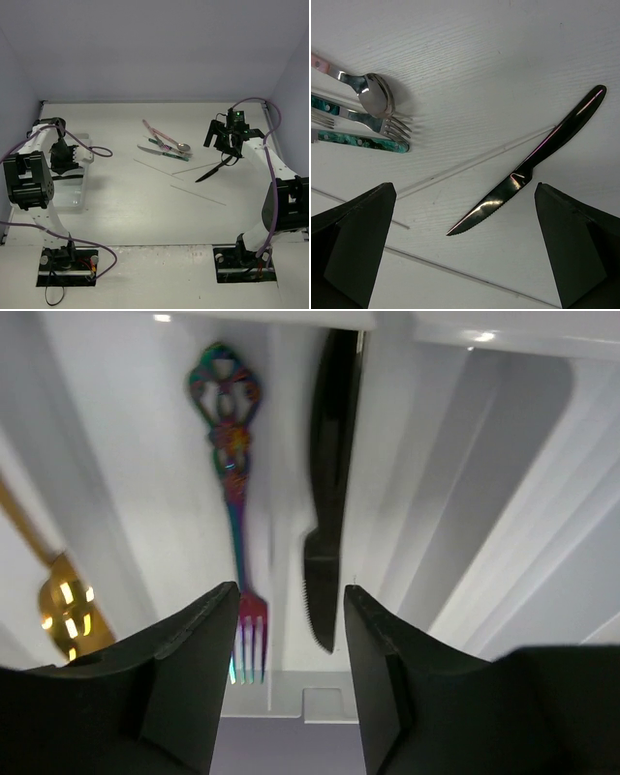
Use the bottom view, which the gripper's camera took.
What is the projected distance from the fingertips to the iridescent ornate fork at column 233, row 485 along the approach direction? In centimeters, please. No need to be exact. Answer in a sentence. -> Ignoring sideways offset, the iridescent ornate fork at column 233, row 485 is ahead of the fingertips along the gripper's pointing direction by 4 cm.
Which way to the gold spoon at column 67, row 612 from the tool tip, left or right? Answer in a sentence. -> The gold spoon at column 67, row 612 lies to the gripper's left.
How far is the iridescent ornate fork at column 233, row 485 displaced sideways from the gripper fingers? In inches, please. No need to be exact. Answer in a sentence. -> The left/right displacement of the iridescent ornate fork at column 233, row 485 relative to the tool tip is 1 in to the left.
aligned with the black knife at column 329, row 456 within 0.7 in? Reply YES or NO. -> NO.
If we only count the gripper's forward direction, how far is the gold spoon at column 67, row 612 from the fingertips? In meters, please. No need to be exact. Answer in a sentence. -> Ignoring sideways offset, the gold spoon at column 67, row 612 is ahead of the fingertips along the gripper's pointing direction by 0.02 m.
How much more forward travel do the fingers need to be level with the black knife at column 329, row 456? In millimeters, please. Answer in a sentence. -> The remaining forward travel before the fingers are even with the black knife at column 329, row 456 is 38 mm.
